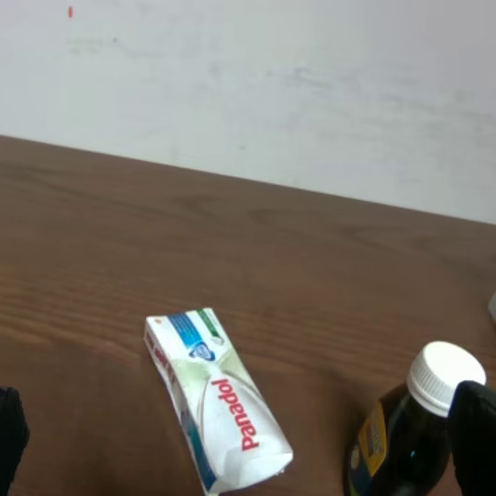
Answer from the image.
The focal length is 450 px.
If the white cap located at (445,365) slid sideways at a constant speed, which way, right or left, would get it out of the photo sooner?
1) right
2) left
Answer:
1
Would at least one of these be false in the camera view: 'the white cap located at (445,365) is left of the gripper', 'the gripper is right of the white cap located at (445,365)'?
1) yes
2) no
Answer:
1
